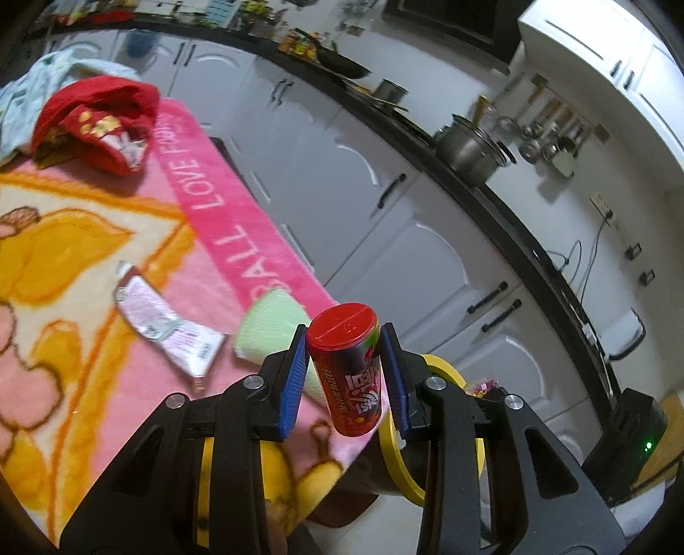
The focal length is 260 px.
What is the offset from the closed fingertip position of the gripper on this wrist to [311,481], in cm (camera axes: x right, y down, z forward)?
(-2.6, 14.5, 4.1)

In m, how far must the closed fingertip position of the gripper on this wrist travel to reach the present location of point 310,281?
0.214

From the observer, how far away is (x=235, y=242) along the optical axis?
0.306m

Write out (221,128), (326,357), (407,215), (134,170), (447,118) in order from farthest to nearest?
(221,128)
(447,118)
(407,215)
(134,170)
(326,357)

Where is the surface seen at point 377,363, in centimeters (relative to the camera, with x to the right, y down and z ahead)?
(1.7, 4.2, 11.6)

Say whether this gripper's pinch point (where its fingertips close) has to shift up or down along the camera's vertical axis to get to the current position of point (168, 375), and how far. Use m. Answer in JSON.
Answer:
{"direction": "down", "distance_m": 0.049}

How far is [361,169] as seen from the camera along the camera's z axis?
30.73 inches

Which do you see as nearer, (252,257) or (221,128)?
(252,257)

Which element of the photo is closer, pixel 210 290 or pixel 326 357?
pixel 326 357

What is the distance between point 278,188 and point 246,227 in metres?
0.794

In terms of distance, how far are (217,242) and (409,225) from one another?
1.783ft

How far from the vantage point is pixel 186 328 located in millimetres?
176

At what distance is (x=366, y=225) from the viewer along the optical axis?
2.617ft

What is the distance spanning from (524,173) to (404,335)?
87.2 cm

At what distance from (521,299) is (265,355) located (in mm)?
596

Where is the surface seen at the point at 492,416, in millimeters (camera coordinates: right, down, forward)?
(49, 47, 66)

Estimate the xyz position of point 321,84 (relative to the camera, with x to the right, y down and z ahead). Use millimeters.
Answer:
(-77, -713, 817)

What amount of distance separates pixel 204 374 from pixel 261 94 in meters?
1.362

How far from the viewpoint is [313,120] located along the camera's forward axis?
876mm

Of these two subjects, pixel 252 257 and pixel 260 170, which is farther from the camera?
pixel 260 170

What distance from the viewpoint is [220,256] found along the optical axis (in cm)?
27.7

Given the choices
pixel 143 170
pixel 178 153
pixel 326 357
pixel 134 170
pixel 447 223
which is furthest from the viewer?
pixel 447 223

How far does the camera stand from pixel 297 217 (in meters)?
1.003

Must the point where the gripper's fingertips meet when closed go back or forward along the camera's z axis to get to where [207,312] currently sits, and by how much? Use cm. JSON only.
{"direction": "forward", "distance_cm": 9.5}

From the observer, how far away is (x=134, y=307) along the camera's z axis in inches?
6.49

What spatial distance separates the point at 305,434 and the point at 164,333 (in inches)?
5.82

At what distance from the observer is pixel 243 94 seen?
1178 millimetres
